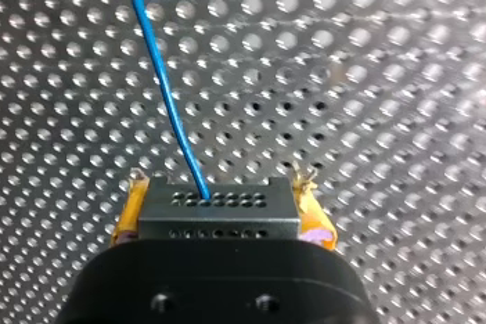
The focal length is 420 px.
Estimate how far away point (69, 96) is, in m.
0.283
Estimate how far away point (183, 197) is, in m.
0.117
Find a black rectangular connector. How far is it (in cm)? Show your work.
Position in the image: (249, 211)
Opposite edges: (141, 207), (295, 207)
Size in pixels = 295 − 141 = 154 px
Actual size ≈ 4.1 cm
Distance = focal length × actual size ÷ size in pixels = 420 × 4.1 ÷ 154 = 11.2 cm
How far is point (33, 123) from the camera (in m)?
0.299
